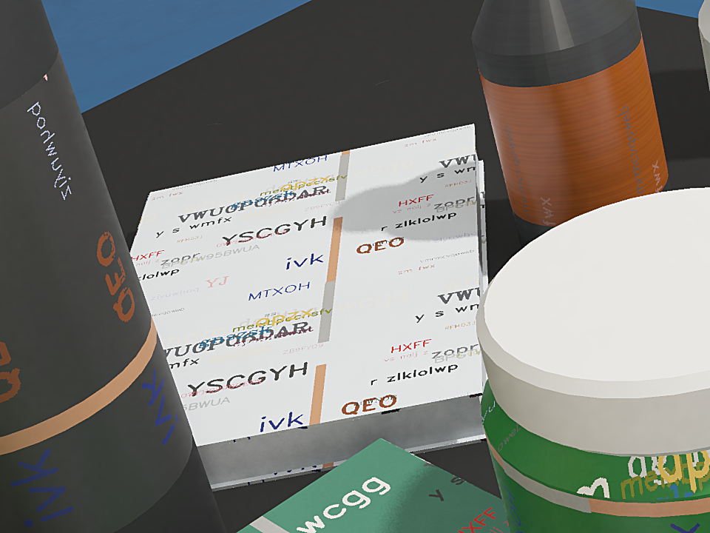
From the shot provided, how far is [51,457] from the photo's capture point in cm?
43.4

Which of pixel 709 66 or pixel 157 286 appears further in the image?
pixel 157 286

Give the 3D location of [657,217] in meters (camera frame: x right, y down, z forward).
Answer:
(0.056, -0.009, 0.341)

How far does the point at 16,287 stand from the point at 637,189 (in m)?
0.23

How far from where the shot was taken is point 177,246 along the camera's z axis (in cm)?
63.9

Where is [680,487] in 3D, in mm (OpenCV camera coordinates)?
(53, 36, 299)

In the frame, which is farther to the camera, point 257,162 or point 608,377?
point 257,162

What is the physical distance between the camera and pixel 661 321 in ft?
1.01

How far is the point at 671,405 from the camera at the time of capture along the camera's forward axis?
0.29 metres

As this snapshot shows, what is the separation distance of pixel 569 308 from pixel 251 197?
350 mm

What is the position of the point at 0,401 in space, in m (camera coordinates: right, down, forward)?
(-0.082, 0.031, 0.425)

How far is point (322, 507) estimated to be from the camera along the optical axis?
0.46m

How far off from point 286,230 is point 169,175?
12.2 cm

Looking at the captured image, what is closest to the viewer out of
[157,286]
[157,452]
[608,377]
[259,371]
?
[608,377]

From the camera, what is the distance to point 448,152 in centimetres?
65.2

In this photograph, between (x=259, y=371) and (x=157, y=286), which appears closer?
(x=259, y=371)

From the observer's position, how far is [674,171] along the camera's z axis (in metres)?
0.63

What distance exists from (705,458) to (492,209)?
344mm

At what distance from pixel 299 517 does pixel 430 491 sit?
0.109 feet

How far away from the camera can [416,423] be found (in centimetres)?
51.6

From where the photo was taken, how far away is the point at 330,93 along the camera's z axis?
772 mm

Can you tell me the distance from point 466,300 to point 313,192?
0.11 m

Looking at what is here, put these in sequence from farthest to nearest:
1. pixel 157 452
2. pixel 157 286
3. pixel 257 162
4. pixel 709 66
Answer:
pixel 257 162, pixel 157 286, pixel 157 452, pixel 709 66
